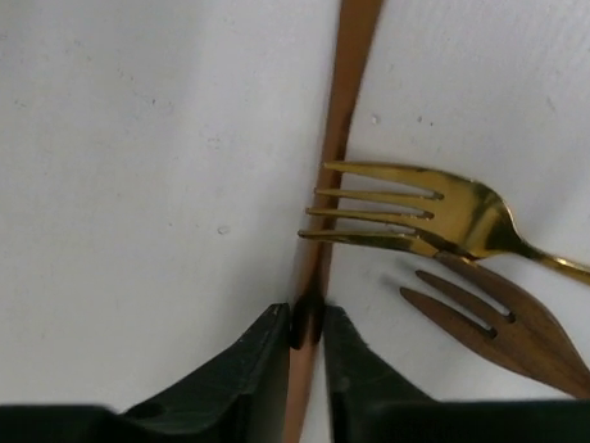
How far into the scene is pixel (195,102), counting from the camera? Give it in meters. 0.126 meters
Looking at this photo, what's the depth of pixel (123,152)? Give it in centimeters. 13.4 centimeters
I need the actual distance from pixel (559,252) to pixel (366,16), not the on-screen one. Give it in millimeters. 79 millimeters
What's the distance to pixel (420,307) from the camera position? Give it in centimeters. 14.0 centimeters
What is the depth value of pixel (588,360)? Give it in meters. 0.144 meters
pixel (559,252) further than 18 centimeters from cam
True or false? false
